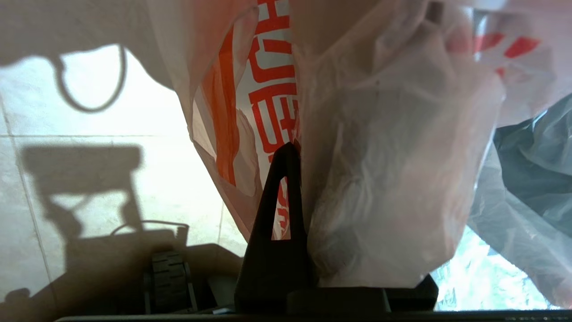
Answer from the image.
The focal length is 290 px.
The z-distance from the camera to the spot at 225,244 is 66.7cm.
The spot at 193,261 sits 65.1cm from the camera.
Seen from the camera, the spot at 99,307 lies at a depth of 55.8cm.
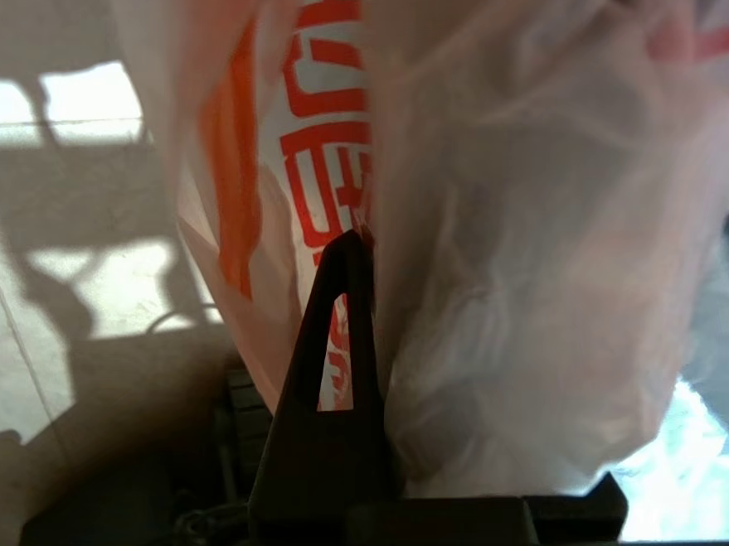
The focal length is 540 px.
The z-distance from the camera to the spot at 96,229 is 40.6cm.
The spot at 144,395 sits 52.3cm from the camera.
Seen from the camera, the spot at 26,355 lies at a depth of 45.0cm.
